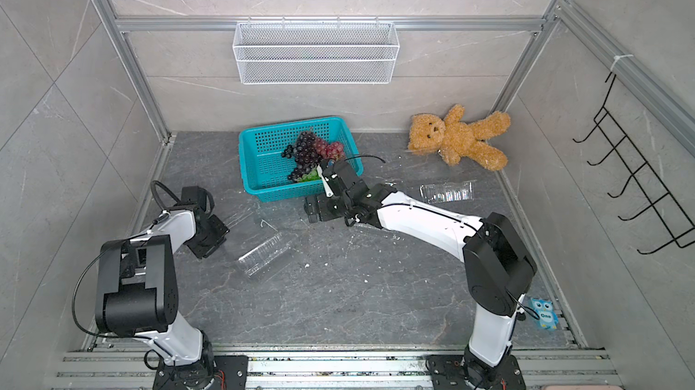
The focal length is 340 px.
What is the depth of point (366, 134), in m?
1.235
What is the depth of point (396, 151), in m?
1.187
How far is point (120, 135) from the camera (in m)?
0.999
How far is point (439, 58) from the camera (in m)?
1.033
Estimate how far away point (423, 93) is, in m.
1.141
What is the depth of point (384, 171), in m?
1.128
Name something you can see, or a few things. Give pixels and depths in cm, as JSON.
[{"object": "brown teddy bear", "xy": [429, 134], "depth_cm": 111.3}, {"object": "white wire mesh shelf", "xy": [370, 57], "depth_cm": 90.1}]
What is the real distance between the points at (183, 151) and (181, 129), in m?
0.115
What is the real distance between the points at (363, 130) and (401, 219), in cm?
69.8
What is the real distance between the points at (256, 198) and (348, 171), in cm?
43.9
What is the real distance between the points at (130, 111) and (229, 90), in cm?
31.1
